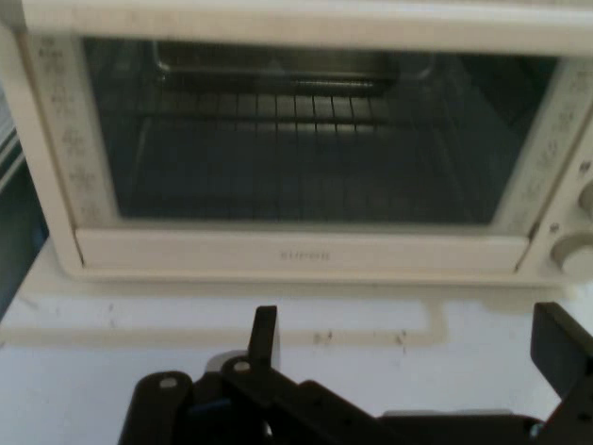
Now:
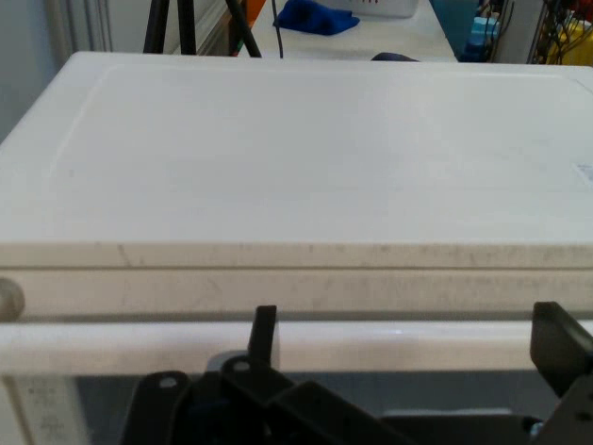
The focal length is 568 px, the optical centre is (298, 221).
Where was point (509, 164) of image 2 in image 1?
out of view
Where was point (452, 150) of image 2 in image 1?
out of view
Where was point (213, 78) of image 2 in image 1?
out of view
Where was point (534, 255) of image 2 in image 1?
out of view
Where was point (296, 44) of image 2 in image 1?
out of view
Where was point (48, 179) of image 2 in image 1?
out of view
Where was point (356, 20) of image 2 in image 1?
out of view
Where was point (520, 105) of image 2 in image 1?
out of view
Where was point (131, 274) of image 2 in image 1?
out of view
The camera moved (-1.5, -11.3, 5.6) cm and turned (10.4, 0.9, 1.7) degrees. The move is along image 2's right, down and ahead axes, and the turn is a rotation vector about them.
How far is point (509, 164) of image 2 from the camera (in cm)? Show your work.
Match in image 1: out of view, so can't triangulate
Depth by eye ≈ 38.9 cm
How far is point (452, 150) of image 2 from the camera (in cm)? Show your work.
Match in image 1: out of view, so can't triangulate
Depth by eye ≈ 40.3 cm
